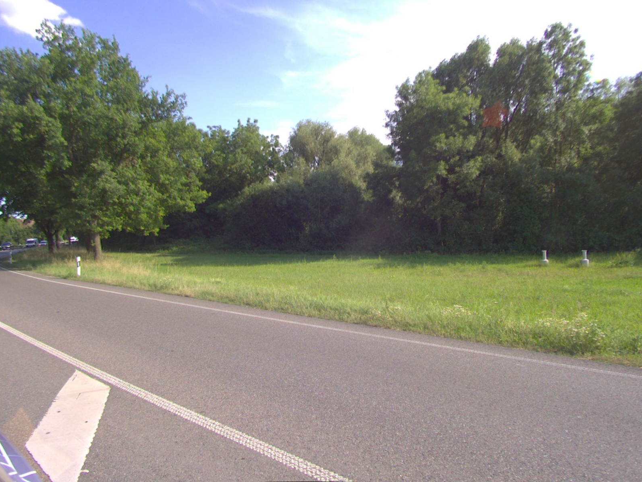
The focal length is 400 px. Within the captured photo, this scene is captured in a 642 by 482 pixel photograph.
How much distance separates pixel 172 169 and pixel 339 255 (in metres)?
16.7

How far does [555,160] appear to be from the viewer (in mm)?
36418

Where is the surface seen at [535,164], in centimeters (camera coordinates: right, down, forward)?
(1643, -574, 3105)

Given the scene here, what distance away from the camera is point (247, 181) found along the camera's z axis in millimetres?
58389

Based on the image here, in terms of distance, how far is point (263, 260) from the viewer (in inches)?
1431

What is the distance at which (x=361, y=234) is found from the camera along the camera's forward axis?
1545 inches

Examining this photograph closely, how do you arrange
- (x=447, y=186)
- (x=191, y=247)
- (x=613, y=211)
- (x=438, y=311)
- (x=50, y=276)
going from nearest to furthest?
(x=438, y=311), (x=50, y=276), (x=613, y=211), (x=447, y=186), (x=191, y=247)

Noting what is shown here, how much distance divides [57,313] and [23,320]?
3.06 feet

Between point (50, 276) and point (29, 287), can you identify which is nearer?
point (29, 287)

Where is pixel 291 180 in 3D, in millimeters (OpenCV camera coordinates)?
(-3109, -6108, 41612)

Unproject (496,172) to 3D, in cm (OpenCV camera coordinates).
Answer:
(1510, -569, 3479)

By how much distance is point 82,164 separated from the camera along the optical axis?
1038 inches

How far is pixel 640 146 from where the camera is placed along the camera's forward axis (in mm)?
28213

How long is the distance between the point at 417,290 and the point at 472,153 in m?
23.6

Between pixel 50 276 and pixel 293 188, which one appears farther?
pixel 293 188

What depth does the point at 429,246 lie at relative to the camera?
3486 centimetres

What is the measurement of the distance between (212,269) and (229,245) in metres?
19.0

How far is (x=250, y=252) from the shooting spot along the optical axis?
144 ft

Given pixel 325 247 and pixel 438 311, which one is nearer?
pixel 438 311

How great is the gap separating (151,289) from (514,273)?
17169 mm

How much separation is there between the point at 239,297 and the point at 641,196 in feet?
98.7

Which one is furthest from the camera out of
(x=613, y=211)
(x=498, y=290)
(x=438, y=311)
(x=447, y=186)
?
(x=447, y=186)

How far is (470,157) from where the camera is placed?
35.7 m
